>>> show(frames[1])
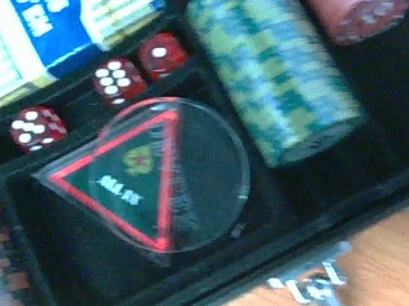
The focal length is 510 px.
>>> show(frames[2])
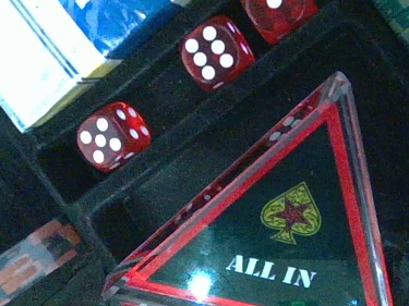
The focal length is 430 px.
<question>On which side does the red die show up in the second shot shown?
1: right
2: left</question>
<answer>2</answer>
